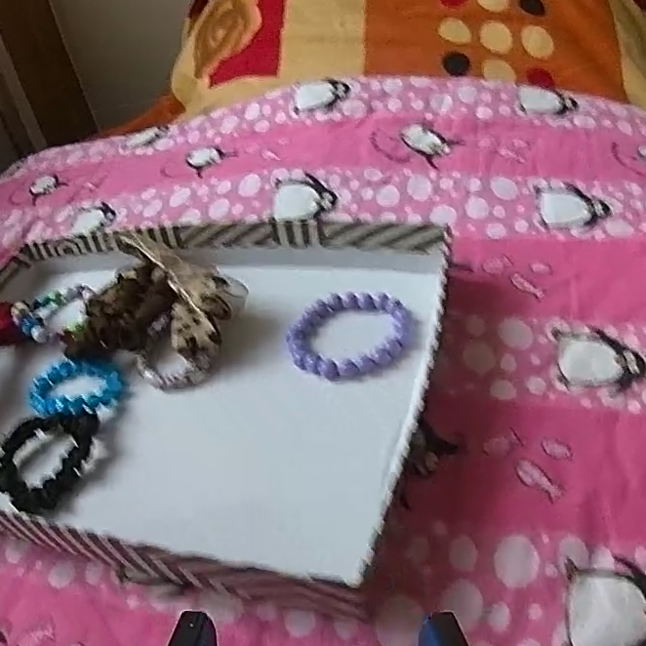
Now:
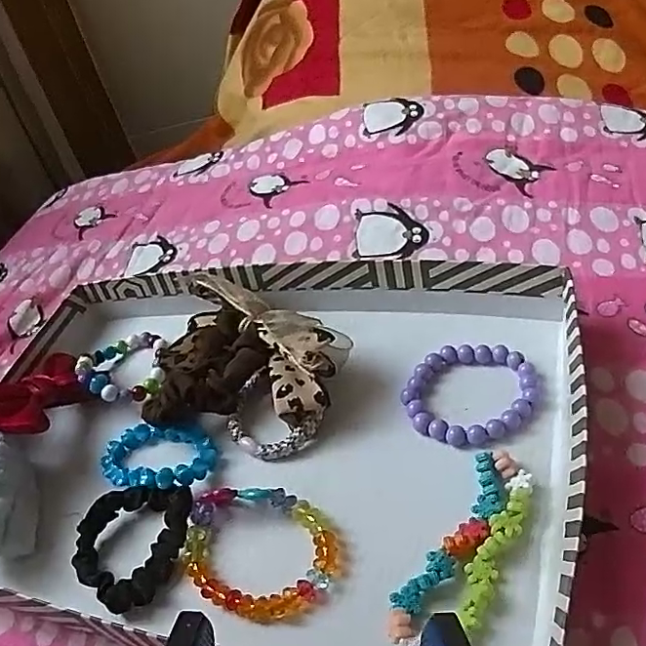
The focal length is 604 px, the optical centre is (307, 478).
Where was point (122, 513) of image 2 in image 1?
[40, 434]
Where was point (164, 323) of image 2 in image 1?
[96, 277]
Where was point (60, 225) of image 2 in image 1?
[17, 192]
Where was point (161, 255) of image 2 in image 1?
[102, 219]
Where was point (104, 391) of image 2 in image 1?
[35, 333]
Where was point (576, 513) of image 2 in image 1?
[411, 426]
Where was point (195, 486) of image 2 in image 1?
[102, 412]
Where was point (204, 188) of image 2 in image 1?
[147, 160]
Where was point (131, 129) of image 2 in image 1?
[95, 104]
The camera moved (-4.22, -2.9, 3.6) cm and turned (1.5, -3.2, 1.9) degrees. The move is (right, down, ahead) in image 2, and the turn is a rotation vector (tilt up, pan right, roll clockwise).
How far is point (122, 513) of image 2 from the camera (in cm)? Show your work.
Match in image 1: (40, 434)
Lens distortion: too large to triangulate
Depth by eye ≈ 29.9 cm
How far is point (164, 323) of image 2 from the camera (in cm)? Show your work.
Match in image 1: (96, 277)
Lens distortion: too large to triangulate
Depth by eye ≈ 39.4 cm
